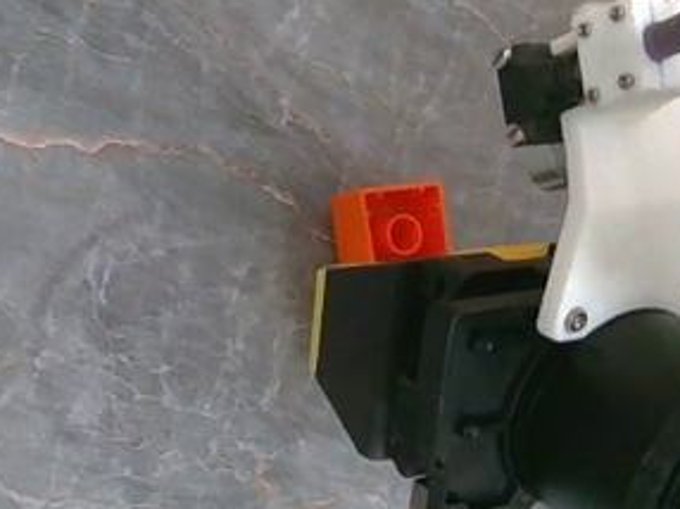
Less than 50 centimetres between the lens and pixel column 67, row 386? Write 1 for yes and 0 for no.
1
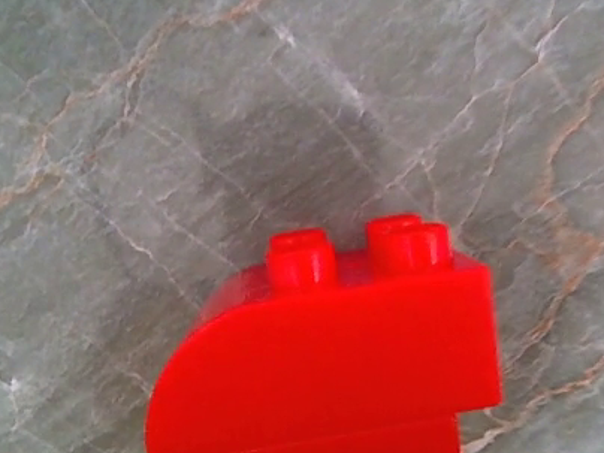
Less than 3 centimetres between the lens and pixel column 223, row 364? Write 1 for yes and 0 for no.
0
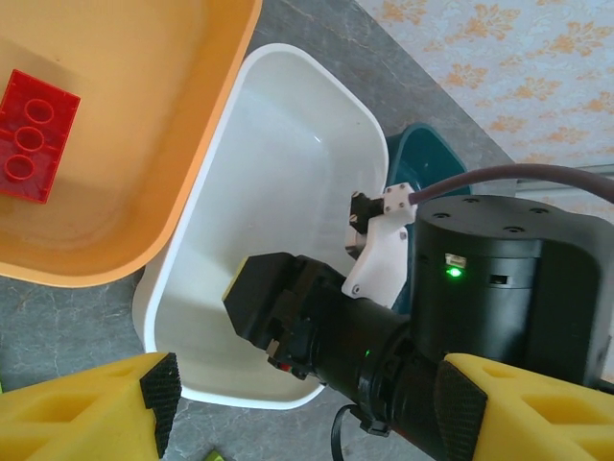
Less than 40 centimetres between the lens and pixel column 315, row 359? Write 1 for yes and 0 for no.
1
